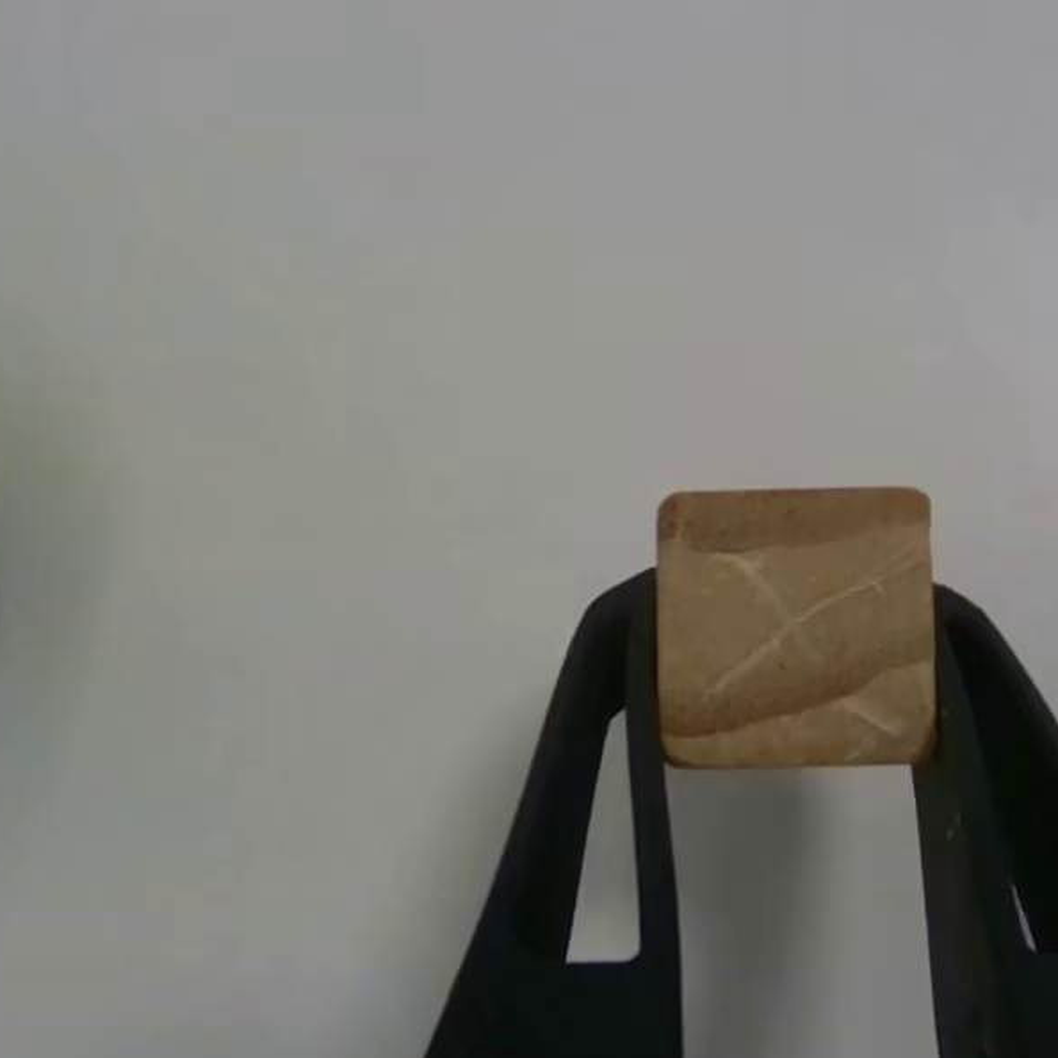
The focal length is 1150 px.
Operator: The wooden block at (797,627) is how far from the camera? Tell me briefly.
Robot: In camera coordinates, the wooden block at (797,627) has a depth of 11cm.
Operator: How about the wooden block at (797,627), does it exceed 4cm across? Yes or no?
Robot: no
